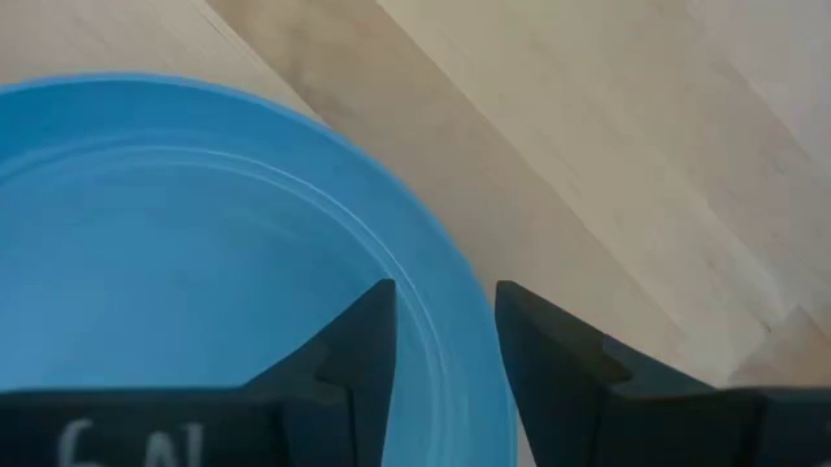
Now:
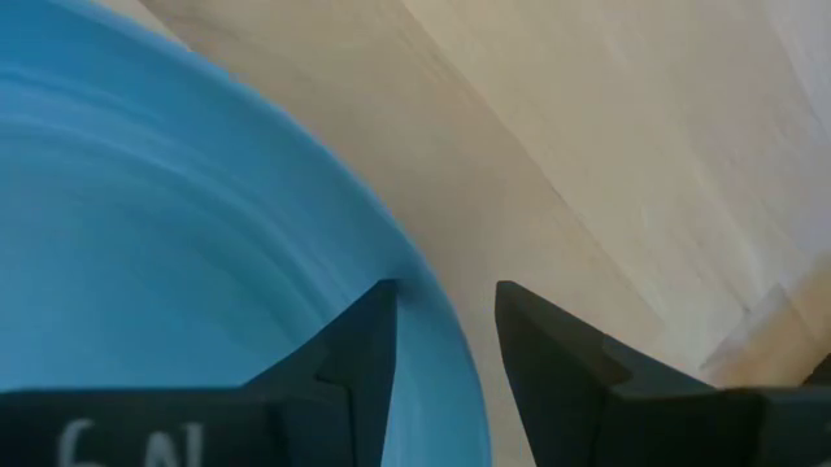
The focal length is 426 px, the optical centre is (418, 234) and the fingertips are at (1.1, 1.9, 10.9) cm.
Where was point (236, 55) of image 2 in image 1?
[353, 126]
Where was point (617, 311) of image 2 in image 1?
[641, 322]
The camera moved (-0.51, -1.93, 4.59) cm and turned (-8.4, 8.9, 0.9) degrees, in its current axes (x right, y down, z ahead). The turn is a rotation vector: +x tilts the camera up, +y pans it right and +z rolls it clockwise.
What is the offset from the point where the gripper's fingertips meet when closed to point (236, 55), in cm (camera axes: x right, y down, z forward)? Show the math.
Match in image 1: (353, 126)
Lens distortion: small
With the camera's turn undone = (353, 126) rotated by (8.4, -8.9, -0.9) degrees = (275, 52)
Disparity in x = 275 - 236 = 39 px
Pixels from centre = 275 - 418 = -143 px
Depth = (focal length * move right - pixels from centre * move ahead) / disparity = (426 * (-0.51) - (-143) * 4.59) / 39 = (-217.26 - (-656.37)) / 39 = 439.11 / 39 = 11.3 cm
Right of the camera = (x - centre x) * depth / focal length = (236 - 418) * 11.3 / 426 = -4.8 cm
Down from the camera = (y - centre y) * depth / focal length = (55 - 234) * 11.3 / 426 = -4.7 cm
Offset = (right, down, depth) - fingertips = (-4.8, -4.7, 11.3) - (1.1, 1.9, 10.9) = (-5.9, -6.6, 0.4) cm
Between the fingers? no
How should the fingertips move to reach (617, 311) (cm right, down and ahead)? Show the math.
Match in image 1: (641, 322)
Lens distortion: small
With the camera's turn undone = (641, 322) rotated by (8.4, -8.9, -0.9) degrees = (560, 252)
Disparity in y = 252 - 311 = -59 px
Pixels from centre = 252 - 234 = 18 px
Depth = (focal length * move down - pixels from centre * move ahead) / disparity = (426 * (-1.93) - 18 * 4.59) / (-59) = (-822.18 - 82.62) / (-59) = -904.8 / (-59) = 15.3 cm
Right of the camera = (x - centre x) * depth / focal length = (617 - 418) * 15.3 / 426 = 7.1 cm
Down from the camera = (y - centre y) * depth / focal length = (311 - 234) * 15.3 / 426 = 2.8 cm
Offset = (right, down, depth) - fingertips = (7.1, 2.8, 15.3) - (1.1, 1.9, 10.9) = (6.0, 0.9, 4.4) cm
Between the fingers? no
